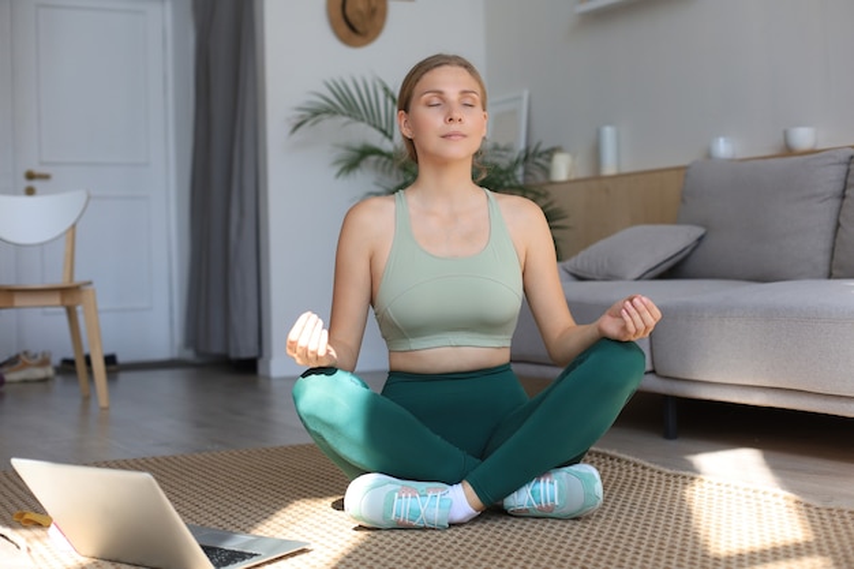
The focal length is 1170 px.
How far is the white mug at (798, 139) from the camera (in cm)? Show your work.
Edge pixels: (784, 139), (815, 139)
Actual span: about 10.4 cm
Span in the image = 815 - 784 = 31 px
Distance from the camera = focal length * actual span / span in the image = 1170 * 10.4 / 31 = 392.5 cm
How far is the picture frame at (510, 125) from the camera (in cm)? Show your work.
Edge pixels: (518, 91), (515, 153)
Actual span: about 29.5 cm
Span in the image = sqrt((518 - 515)^2 + (153 - 91)^2) = 62 px
Distance from the camera = focal length * actual span / span in the image = 1170 * 29.5 / 62 = 556.7 cm
